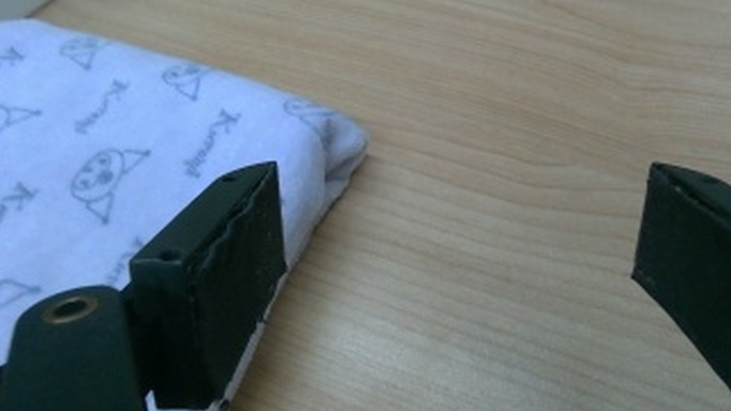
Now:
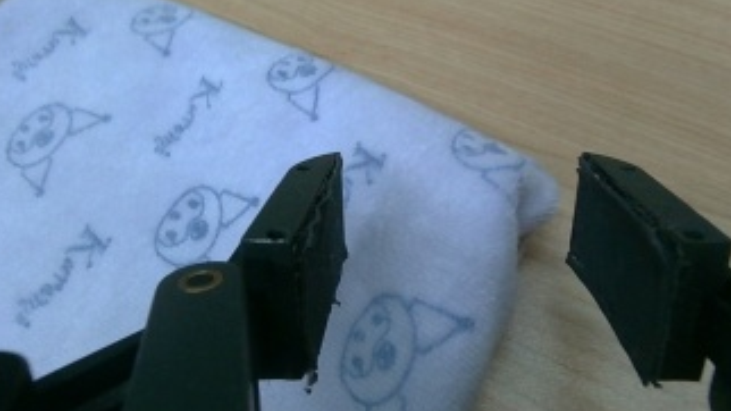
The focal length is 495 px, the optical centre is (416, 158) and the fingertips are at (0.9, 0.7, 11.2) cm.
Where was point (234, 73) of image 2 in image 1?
[139, 76]
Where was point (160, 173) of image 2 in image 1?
[78, 144]
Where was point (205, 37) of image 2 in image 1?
[119, 55]
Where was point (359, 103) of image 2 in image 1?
[227, 87]
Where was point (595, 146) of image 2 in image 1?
[408, 116]
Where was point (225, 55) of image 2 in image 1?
[133, 65]
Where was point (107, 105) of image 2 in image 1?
[38, 104]
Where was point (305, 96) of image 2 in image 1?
[189, 86]
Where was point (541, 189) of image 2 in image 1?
[348, 132]
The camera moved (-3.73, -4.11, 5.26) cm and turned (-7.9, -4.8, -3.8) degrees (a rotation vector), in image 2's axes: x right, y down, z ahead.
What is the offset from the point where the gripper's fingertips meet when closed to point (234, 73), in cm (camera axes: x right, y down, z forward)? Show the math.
In image 1: (139, 76)
Lens distortion: small
Without the rotation = (139, 76) rotated by (7.9, 4.8, 3.8) degrees = (191, -8)
Parallax in y = -8 - 73 = -81 px
Pixels from centre = -8 - 158 = -166 px
Depth = (focal length · move down - pixels from centre · move ahead) / parallax = (495 · (-4.11) - (-166) · 5.26) / (-81) = (-2034.45 - (-873.16)) / (-81) = -1161.29 / (-81) = 14.3 cm
Right of the camera = (x - centre x) · depth / focal length = (234 - 416) · 14.3 / 495 = -5.3 cm
Down from the camera = (y - centre y) · depth / focal length = (73 - 158) · 14.3 / 495 = -2.5 cm
From the fingertips = (right, down, depth) - fingertips = (-5.3, -2.5, 14.3) - (0.9, 0.7, 11.2) = (-6.2, -3.2, 3.1) cm
Would the fingertips close on that exact spot? no
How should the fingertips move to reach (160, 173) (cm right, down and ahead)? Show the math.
In image 1: (78, 144)
Lens distortion: small
Without the rotation = (78, 144) rotated by (7.9, 4.8, 3.8) degrees = (135, 57)
Parallax in y = 57 - 173 = -116 px
Pixels from centre = 57 - 158 = -101 px
Depth = (focal length · move down - pixels from centre · move ahead) / parallax = (495 · (-4.11) - (-101) · 5.26) / (-116) = (-2034.45 - (-531.26)) / (-116) = -1503.19 / (-116) = 13.0 cm
Right of the camera = (x - centre x) · depth / focal length = (160 - 416) · 13.0 / 495 = -6.7 cm
Down from the camera = (y - centre y) · depth / focal length = (173 - 158) · 13.0 / 495 = 0.4 cm
From the fingertips = (right, down, depth) - fingertips = (-6.7, 0.4, 13.0) - (0.9, 0.7, 11.2) = (-7.6, -0.3, 1.8) cm
Would the fingertips close on that exact spot? no
